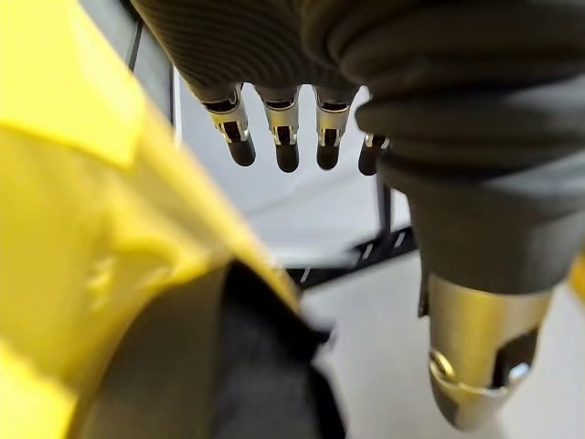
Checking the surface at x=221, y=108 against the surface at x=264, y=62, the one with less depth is the surface at x=264, y=62.
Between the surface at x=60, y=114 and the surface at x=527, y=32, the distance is 18.8 centimeters.
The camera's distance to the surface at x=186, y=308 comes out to 13.6 centimeters.
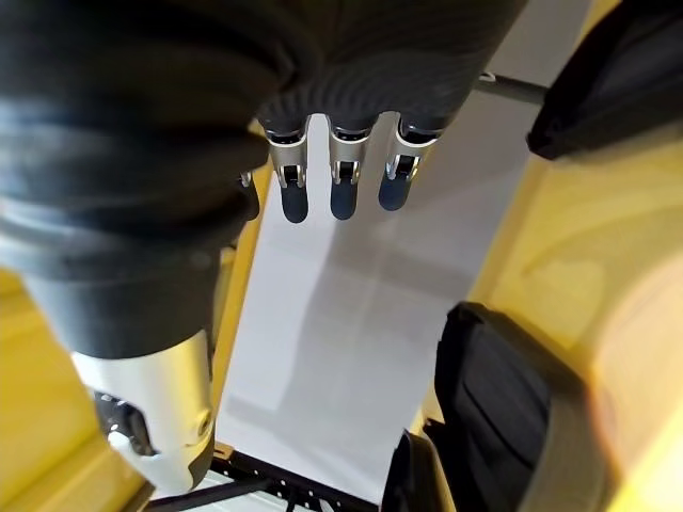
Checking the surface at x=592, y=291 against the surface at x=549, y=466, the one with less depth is the surface at x=549, y=466.
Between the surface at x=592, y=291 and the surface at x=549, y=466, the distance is 11.5 centimeters.
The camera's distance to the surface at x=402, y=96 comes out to 8.4 centimeters.
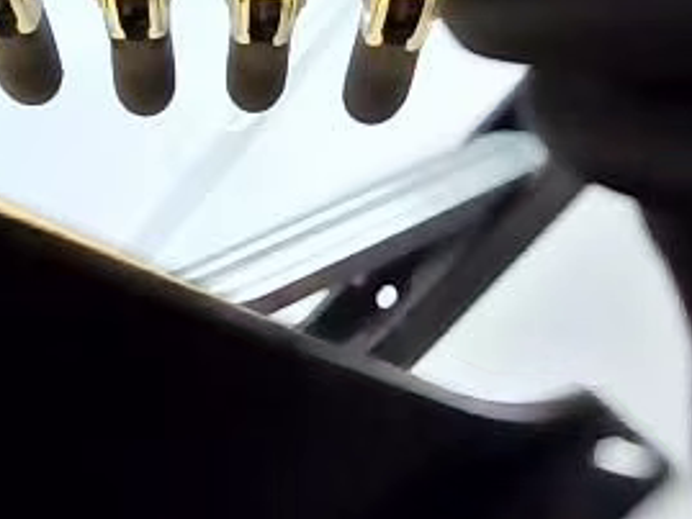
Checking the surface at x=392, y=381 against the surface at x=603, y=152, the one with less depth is the surface at x=603, y=152.
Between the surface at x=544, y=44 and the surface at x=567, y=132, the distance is 1.7 centimeters.
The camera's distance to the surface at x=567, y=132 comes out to 9.9 centimeters.
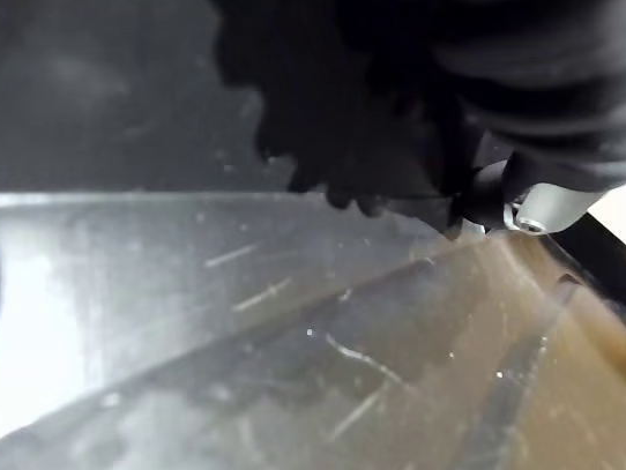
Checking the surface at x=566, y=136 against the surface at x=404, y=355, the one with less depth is the surface at x=566, y=136.
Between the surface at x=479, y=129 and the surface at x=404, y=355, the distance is 9.2 centimeters.
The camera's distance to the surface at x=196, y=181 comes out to 7.3 centimeters.
